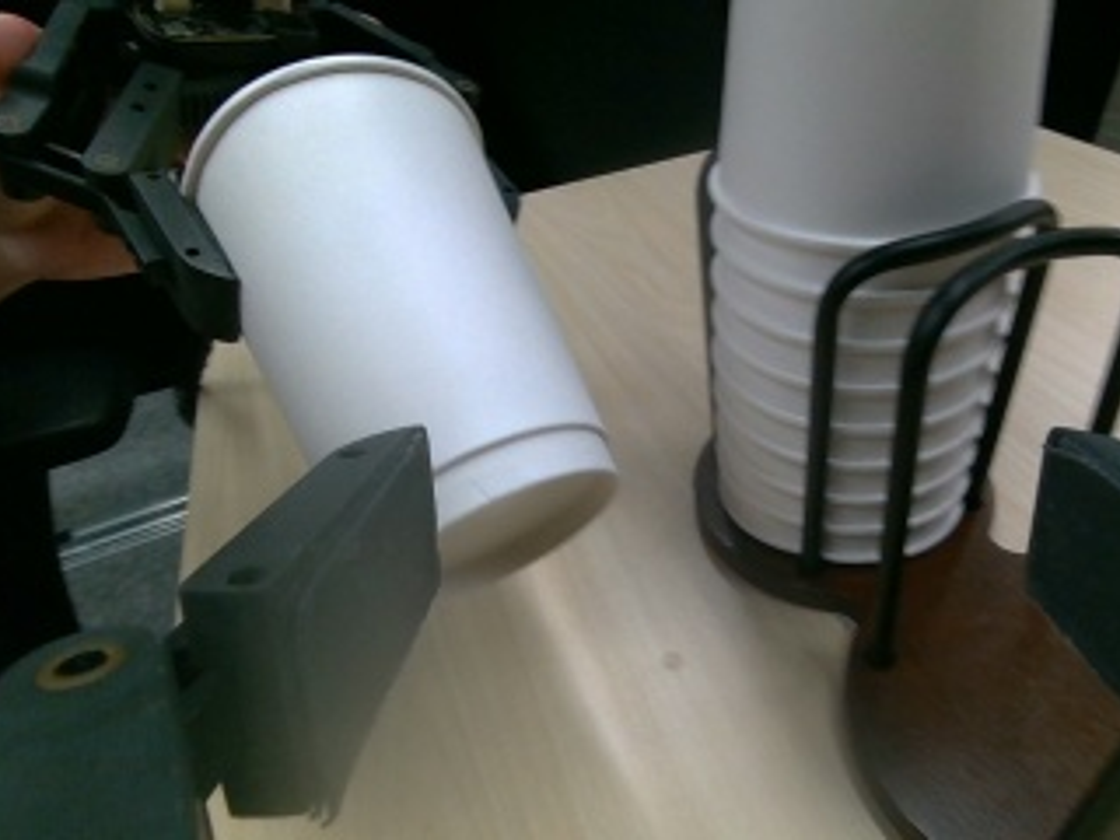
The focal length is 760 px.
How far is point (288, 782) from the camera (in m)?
0.066
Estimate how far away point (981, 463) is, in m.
0.251
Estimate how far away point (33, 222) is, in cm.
26.2
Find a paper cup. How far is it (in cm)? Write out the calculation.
Location: (400, 327)
Edges: (293, 67), (501, 568)
Size in the image = sqrt((501 - 293)**2 + (568 - 67)**2) = 542 px
Actual size ~ 12.1 cm
Distance = focal length * actual size / size in the image = 760 * 12.1 / 542 = 17.0 cm
